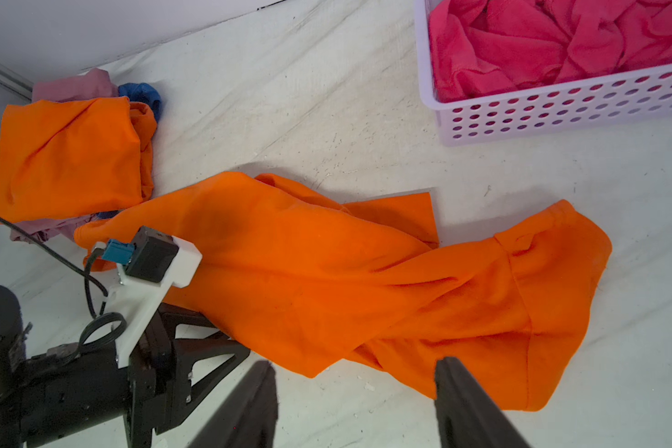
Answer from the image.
Q: If the gripper were to line up with the cloth @ (326, 281), would it shift left or right? Reply in plain English.
A: The cloth @ (326, 281)? left.
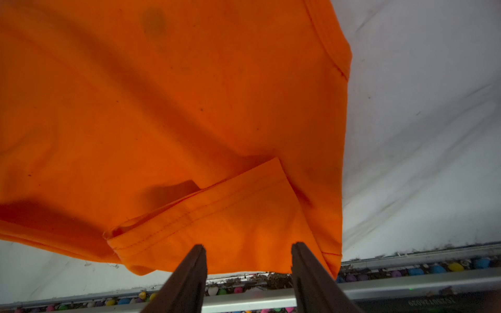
Q: If the gripper were to line up with the orange cloth @ (173, 109), would it shift left or right? Reply in plain English.
A: The orange cloth @ (173, 109)? left.
